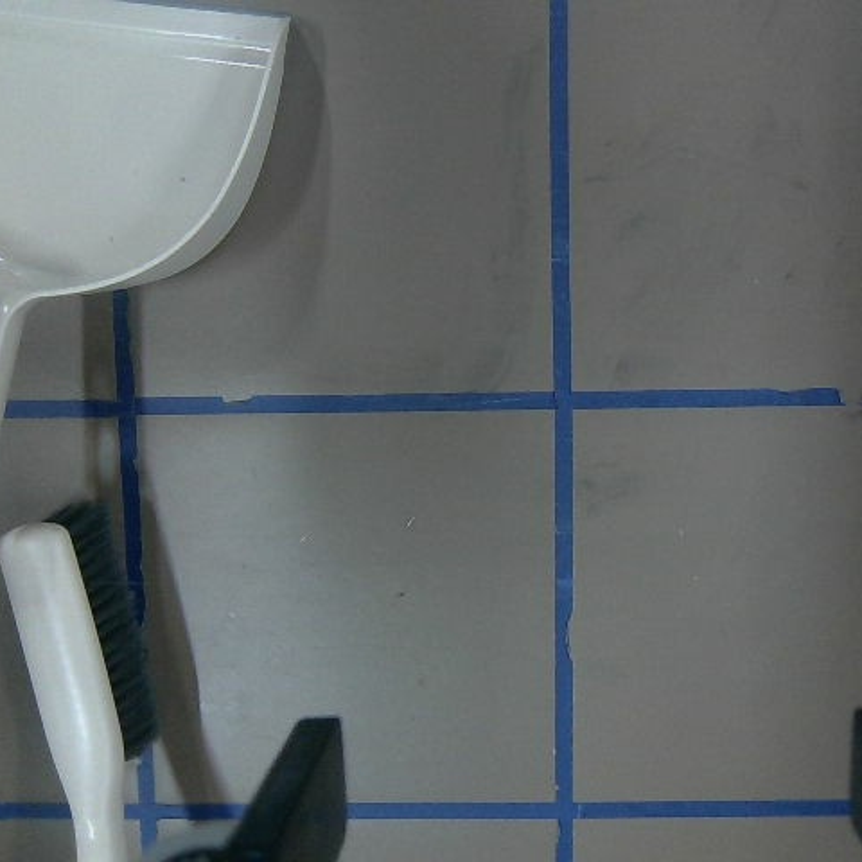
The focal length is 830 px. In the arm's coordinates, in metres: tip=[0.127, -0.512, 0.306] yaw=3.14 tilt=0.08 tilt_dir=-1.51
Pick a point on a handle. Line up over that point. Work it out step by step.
Handle: pixel (36, 555)
Going straight down, the gripper lands at: (563, 523)
Error right in the image ≈ -0.263 m
Error up in the image ≈ -0.002 m
Image right, in the arm's axes = (cos(yaw), sin(yaw)) = (cos(3.14), sin(3.14)) = (-1.000, 0.002)
Image up, in the arm's axes = (-sin(yaw), cos(yaw)) = (-0.002, -1.000)
Move = error right · image right + error up · image up = -0.263 · (-1.000, 0.002) + (-0.002) · (-0.002, -1.000) = (0.263, 0.001) m
Target = tip + move = (0.127, -0.512) + (0.263, 0.001) = (0.390, -0.511) m
Length of the move = √(0.263² + 0.001²) = 0.263 m
Lined up already (within 0.02 m)? 0.263 ≥ 0.02, so no
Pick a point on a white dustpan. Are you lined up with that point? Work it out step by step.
White dustpan: pixel (112, 117)
Going straight down, the gripper lands at: (563, 523)
Error right in the image ≈ -0.237 m
Error up in the image ≈ 0.228 m
Image right, in the arm's axes = (cos(yaw), sin(yaw)) = (cos(3.14), sin(3.14)) = (-1.000, 0.002)
Image up, in the arm's axes = (-sin(yaw), cos(yaw)) = (-0.002, -1.000)
Move = error right · image right + error up · image up = -0.237 · (-1.000, 0.002) + 0.228 · (-0.002, -1.000) = (0.237, -0.228) m
Target = tip + move = (0.127, -0.512) + (0.237, -0.228) = (0.364, -0.740) m
Length of the move = √(0.237² + (-0.228)²) = 0.329 m
Lined up (within 0.02 m)? 0.329 ≥ 0.02, so no
